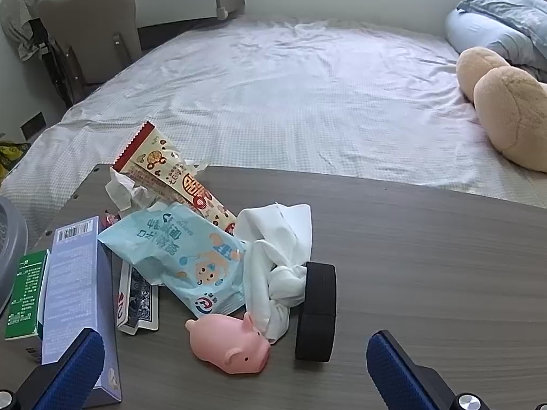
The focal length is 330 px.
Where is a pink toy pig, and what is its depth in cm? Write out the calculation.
Location: (231, 345)
Edge pixels: (190, 344), (269, 344)
Apparent size = 269 - 190 = 79 px
Real size ≈ 4.6 cm
Distance from the camera = focal length × real size / apparent size = 330 × 4.6 / 79 = 19.2 cm
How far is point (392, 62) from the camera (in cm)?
81.9
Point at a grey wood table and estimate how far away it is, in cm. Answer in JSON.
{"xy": [450, 284], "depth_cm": 21.0}
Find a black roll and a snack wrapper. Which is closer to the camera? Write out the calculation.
Black roll: at (316, 310), depth ≈ 18.0 cm
Snack wrapper: at (172, 177), depth ≈ 23.4 cm
Compare the depths: 18.0 < 23.4
Closer: black roll
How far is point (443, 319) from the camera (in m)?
0.192
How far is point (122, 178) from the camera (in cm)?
26.7
